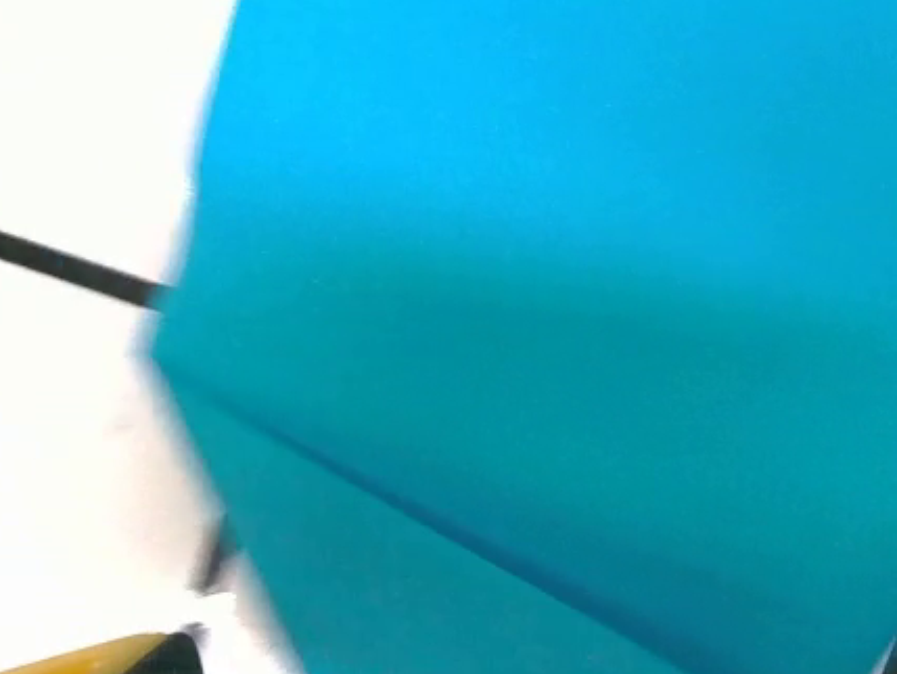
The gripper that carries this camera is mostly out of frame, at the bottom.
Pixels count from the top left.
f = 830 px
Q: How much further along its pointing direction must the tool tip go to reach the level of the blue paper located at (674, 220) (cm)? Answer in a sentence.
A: Along where the gripper points, the separation between its tips and the blue paper located at (674, 220) is 4.1 centimeters.
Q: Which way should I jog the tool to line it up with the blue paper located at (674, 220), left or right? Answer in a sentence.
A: In the photo, the blue paper located at (674, 220) is found to the right of the gripper.
